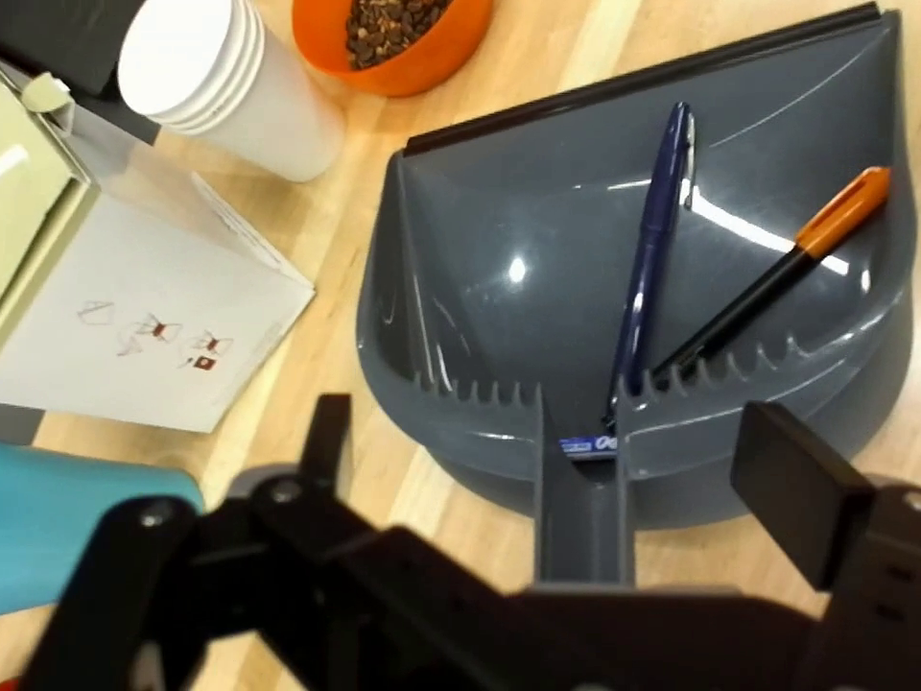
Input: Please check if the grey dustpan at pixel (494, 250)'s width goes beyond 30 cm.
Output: No.
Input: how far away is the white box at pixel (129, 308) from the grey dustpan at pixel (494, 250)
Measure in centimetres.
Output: 18.0 cm.
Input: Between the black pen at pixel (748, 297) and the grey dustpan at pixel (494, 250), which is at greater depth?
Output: The grey dustpan.
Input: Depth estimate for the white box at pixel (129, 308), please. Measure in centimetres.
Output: 33.4 cm.
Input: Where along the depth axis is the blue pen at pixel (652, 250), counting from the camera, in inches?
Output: 12.2 in.
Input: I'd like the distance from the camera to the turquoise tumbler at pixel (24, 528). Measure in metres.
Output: 0.325 m.
